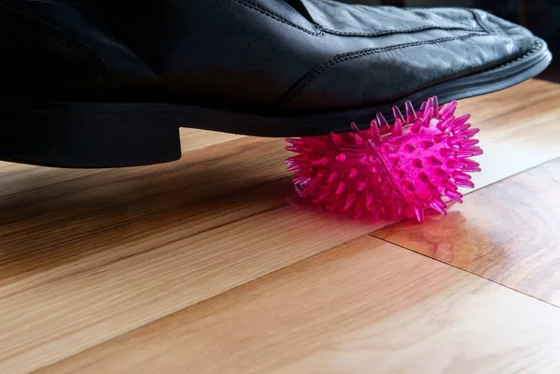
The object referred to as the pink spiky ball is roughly 9.2 centimeters long.
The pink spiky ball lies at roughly 48.6 centimeters from the camera.
